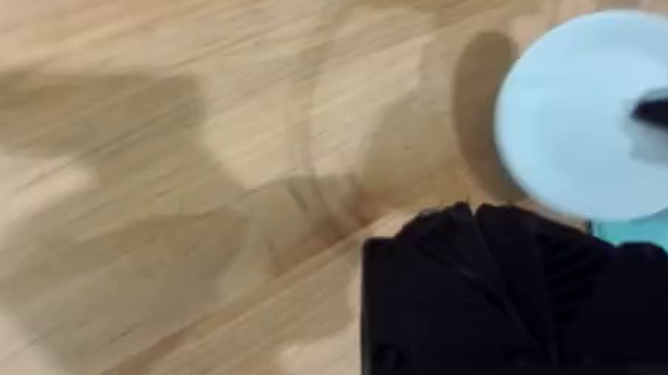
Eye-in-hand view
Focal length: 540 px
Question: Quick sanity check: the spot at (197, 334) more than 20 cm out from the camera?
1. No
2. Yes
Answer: 2

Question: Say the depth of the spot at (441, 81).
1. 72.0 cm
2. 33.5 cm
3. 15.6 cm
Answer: 2

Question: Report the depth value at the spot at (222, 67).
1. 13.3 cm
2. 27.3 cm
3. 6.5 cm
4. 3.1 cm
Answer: 2

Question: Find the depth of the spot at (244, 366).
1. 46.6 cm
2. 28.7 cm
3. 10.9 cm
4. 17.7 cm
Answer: 2

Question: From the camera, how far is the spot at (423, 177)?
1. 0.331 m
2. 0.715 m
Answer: 1

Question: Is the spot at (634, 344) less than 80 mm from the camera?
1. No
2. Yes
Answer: 1

